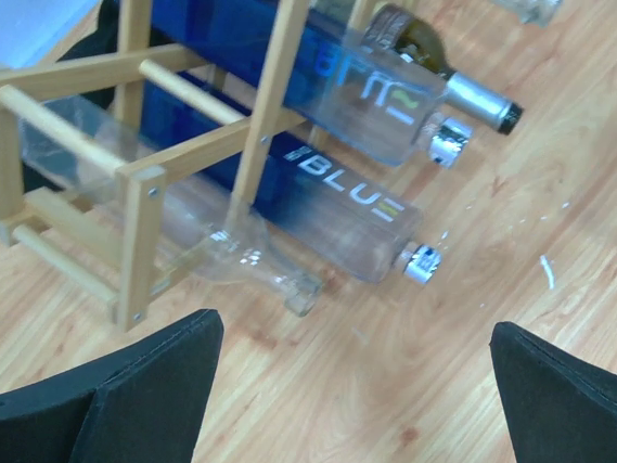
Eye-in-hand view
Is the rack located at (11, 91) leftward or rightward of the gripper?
left

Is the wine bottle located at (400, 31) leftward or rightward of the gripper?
right

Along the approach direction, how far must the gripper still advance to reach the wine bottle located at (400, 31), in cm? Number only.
31.7

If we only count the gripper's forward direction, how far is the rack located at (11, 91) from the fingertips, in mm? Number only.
162

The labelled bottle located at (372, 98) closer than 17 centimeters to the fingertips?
no

